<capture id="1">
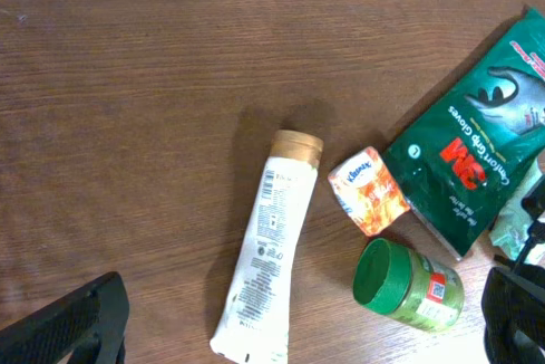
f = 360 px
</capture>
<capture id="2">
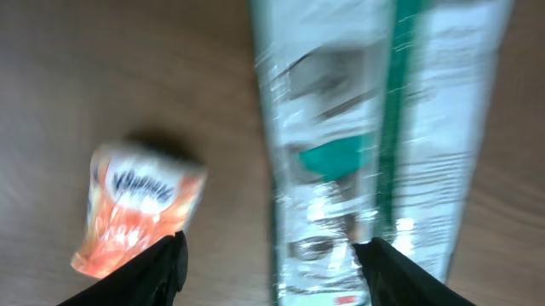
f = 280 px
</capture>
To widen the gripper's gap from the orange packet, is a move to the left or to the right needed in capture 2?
Right
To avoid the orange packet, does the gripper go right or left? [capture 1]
Left
